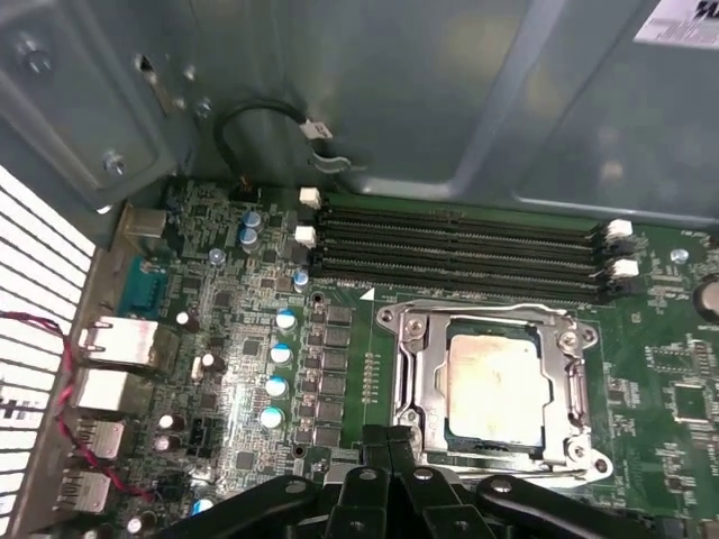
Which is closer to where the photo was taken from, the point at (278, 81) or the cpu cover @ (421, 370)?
the point at (278, 81)
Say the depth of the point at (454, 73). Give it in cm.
15.4 centimetres
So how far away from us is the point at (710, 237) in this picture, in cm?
22.8 centimetres
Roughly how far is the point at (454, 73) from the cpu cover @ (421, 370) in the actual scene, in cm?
11.7 centimetres
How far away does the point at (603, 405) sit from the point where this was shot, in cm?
19.5 centimetres
